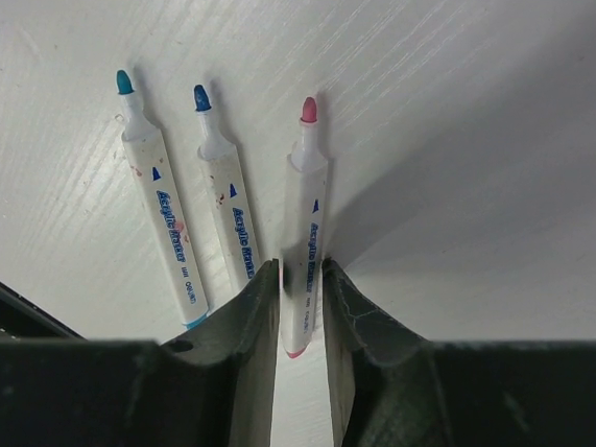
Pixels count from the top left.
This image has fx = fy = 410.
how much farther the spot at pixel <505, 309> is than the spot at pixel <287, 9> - 0.038 metres
